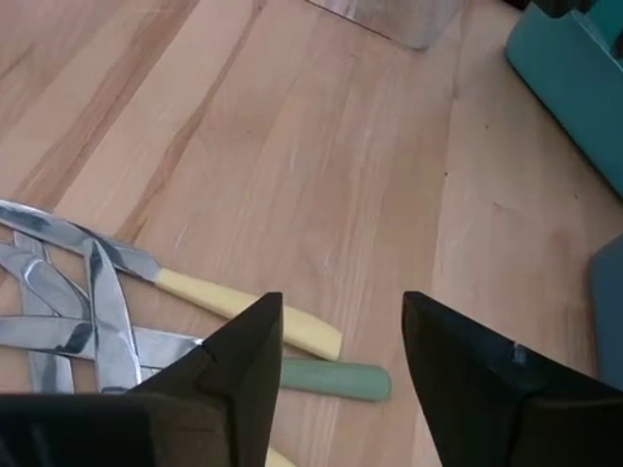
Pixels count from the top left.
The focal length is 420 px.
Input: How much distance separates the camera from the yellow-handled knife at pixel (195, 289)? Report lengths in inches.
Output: 9.0 in
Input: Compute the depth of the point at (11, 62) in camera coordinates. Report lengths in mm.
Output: 255 mm
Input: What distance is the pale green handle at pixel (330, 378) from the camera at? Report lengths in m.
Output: 0.229 m
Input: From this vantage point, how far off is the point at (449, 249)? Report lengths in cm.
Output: 30.2 cm
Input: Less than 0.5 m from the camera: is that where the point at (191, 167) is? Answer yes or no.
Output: yes
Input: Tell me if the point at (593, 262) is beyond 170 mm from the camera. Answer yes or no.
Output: yes
